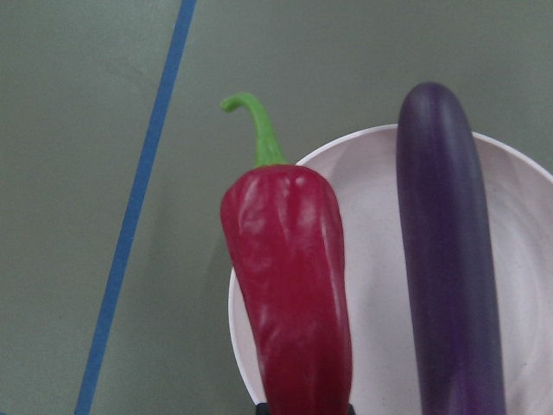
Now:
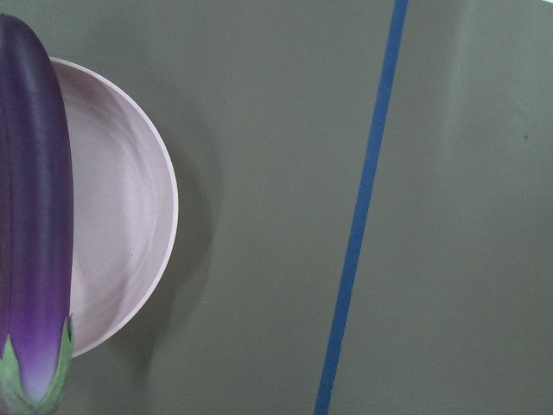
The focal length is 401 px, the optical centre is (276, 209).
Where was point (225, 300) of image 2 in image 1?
out of view
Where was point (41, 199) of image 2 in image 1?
[486, 315]
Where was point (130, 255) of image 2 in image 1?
[523, 364]
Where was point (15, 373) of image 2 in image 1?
out of view
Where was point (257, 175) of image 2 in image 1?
out of view
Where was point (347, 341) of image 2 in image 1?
out of view
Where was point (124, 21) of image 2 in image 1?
[496, 70]
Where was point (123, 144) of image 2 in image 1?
[510, 224]
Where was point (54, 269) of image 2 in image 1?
[500, 404]
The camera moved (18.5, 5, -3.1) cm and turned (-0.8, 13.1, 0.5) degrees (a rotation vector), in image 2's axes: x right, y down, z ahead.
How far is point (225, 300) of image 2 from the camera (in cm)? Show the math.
Match in image 1: out of view, so can't triangulate
Estimated depth: about 28.8 cm
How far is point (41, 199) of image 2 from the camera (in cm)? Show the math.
Match in image 1: (486, 315)
Lens distortion: small
With the camera's turn undone = (486, 315) rotated by (0.8, -13.1, -0.5) degrees = (380, 299)
Parallax in x = 380 - 41 = 339 px
Pixels from centre = 380 - 276 = 104 px
Depth = (focal length * move right - pixels from centre * move ahead) / parallax = (401 * 18.5 - 104 * (-3.1)) / 339 = (7418.5 - (-322.4)) / 339 = 7740.9 / 339 = 22.8 cm
